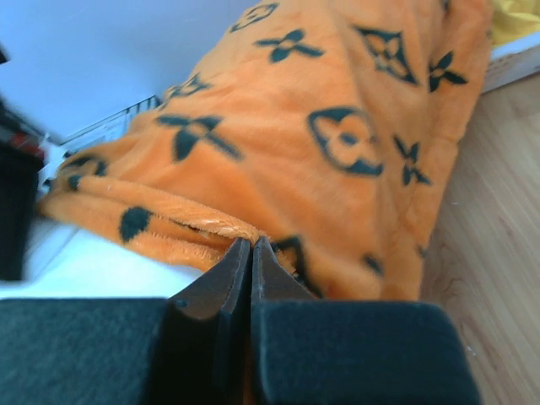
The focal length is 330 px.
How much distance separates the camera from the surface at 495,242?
Around 14.1in
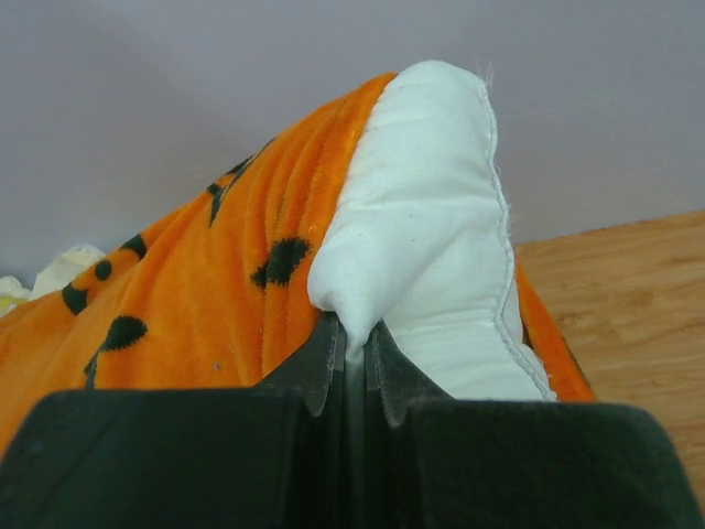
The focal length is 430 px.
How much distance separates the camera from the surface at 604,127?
Around 21.5in
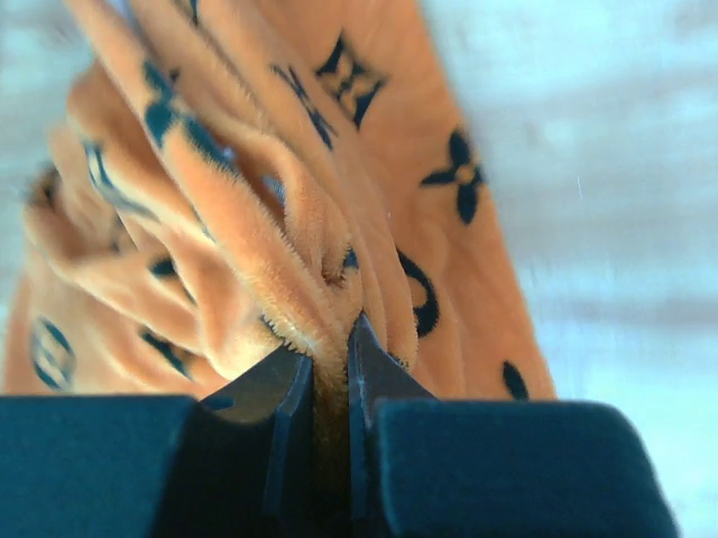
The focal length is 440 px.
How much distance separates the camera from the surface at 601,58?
Around 10.4in
